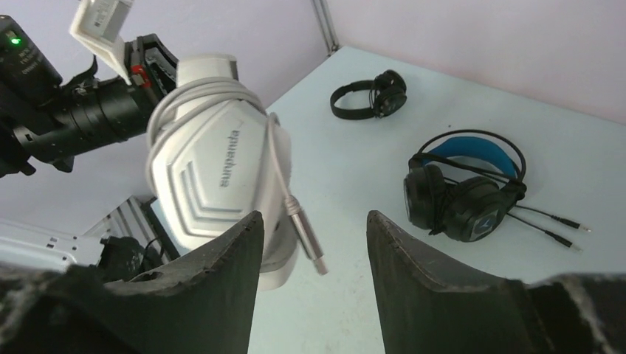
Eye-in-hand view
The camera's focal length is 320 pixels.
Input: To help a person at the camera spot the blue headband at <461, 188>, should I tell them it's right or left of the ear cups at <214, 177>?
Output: right
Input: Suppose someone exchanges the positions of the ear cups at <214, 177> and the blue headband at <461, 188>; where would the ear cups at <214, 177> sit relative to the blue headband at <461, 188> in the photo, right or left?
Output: right
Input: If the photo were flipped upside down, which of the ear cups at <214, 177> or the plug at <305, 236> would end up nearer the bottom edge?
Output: the ear cups
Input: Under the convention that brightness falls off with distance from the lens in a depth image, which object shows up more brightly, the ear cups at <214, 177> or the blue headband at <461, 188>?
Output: the ear cups
